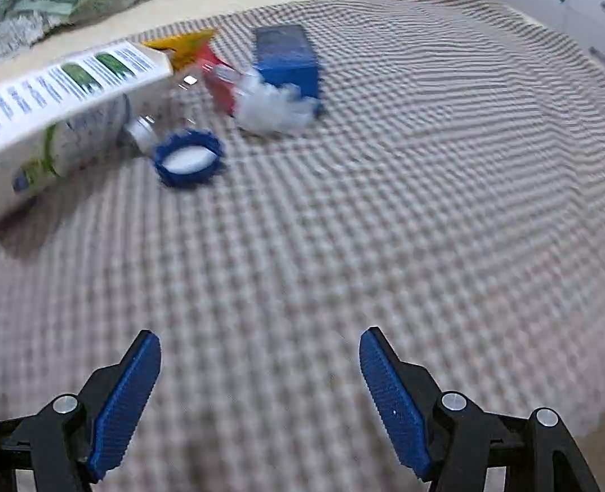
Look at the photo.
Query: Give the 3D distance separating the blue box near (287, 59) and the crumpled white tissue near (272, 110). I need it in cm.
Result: Best guess: 5.5cm.
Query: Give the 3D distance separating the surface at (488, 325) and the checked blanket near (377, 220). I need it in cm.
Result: Best guess: 9.9cm.
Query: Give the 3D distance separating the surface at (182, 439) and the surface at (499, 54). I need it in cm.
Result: Best guess: 63.7cm.
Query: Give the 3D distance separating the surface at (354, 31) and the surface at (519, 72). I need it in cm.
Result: Best guess: 26.9cm.
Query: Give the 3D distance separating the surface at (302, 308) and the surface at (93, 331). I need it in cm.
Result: Best guess: 12.3cm.
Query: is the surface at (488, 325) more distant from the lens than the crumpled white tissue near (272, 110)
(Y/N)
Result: N.
